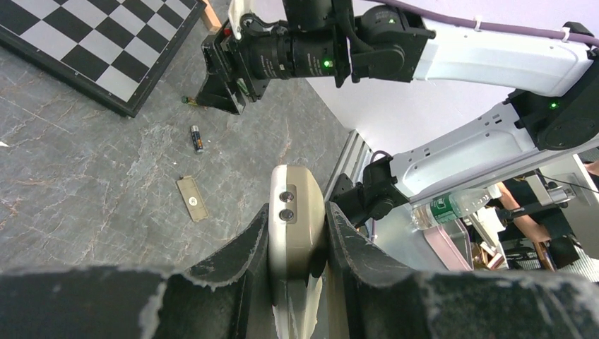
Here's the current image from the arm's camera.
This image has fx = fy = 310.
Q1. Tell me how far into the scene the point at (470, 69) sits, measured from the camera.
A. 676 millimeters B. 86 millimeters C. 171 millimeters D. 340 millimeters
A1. D

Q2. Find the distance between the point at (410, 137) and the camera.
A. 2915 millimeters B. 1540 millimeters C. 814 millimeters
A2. C

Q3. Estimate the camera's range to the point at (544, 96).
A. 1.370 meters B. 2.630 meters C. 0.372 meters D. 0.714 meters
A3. C

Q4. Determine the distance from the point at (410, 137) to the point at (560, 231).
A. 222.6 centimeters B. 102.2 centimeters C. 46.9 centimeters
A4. B

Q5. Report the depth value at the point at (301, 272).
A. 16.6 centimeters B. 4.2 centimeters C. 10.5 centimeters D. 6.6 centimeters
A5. C

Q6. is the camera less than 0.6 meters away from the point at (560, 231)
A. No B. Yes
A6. A

